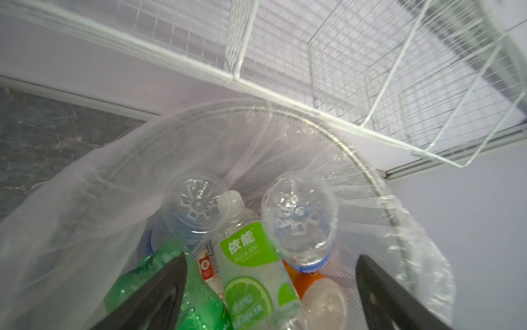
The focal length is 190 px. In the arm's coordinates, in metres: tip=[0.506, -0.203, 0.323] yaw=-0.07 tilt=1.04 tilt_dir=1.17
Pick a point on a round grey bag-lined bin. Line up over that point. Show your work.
Round grey bag-lined bin: pixel (70, 236)
Where the gripper would land: (217, 268)
Gap right in the image: about -0.086 m
Gap up in the image: about 0.011 m
Image right, in the arm's axes = (cos(yaw), sin(yaw)) = (cos(-0.07), sin(-0.07)) = (0.998, -0.070)
Image up, in the arm's axes = (-sin(yaw), cos(yaw)) = (0.070, 0.998)
Move = gap right * image right + gap up * image up = -0.086 * (0.998, -0.070) + 0.011 * (0.070, 0.998) = (-0.085, 0.017) m
New position = tip + move = (0.506, -0.203) + (-0.085, 0.017) = (0.421, -0.186) m
Distance to move = sqrt((-0.085)^2 + 0.017^2) = 0.087 m
Lined up before moving (within 0.02 m)? 0.087 >= 0.02, so no
